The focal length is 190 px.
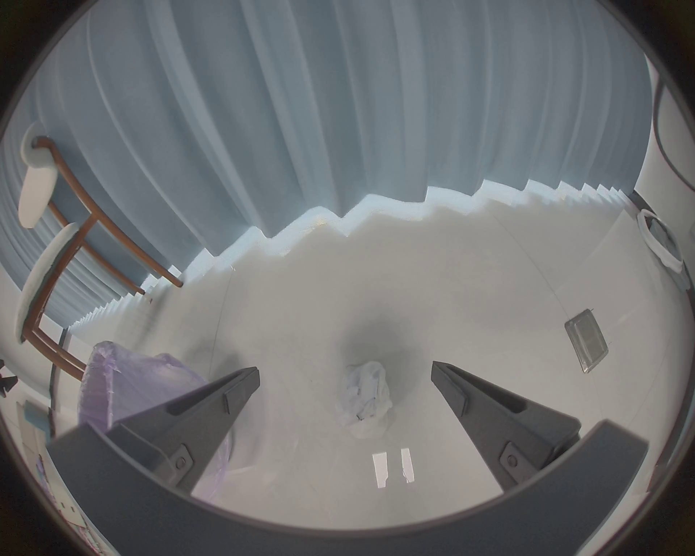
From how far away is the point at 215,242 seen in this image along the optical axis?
0.51 meters

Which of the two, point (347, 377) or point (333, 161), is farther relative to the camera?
point (333, 161)

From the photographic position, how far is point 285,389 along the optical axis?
11.86 inches

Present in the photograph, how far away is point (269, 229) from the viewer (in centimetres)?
50.5

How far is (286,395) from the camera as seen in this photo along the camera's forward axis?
295 mm

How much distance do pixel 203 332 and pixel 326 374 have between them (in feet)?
1.21

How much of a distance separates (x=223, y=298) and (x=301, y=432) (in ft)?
1.33

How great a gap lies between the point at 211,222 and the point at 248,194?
177 millimetres

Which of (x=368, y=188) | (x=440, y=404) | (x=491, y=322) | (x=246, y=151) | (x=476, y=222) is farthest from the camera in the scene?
(x=368, y=188)

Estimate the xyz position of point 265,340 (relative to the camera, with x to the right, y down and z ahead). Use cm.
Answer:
(-17.3, 13.2, 36.9)

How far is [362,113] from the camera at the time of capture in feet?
1.15

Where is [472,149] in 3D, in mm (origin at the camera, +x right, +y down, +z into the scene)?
(331, -337, 372)

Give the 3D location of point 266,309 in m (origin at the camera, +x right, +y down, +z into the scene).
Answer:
(-0.189, 0.074, 0.417)

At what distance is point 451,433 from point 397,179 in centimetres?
56.4

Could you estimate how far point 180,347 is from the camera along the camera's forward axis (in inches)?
15.76

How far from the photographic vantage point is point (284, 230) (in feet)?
1.87

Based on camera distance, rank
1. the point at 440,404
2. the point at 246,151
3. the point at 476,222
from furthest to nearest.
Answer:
the point at 476,222
the point at 246,151
the point at 440,404

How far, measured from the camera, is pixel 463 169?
1.406 feet

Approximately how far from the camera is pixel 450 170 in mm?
445

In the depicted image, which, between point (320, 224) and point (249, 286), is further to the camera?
point (320, 224)

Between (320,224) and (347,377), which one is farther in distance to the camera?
(320,224)

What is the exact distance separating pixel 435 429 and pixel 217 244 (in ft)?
2.31

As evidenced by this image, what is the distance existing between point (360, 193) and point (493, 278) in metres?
0.41
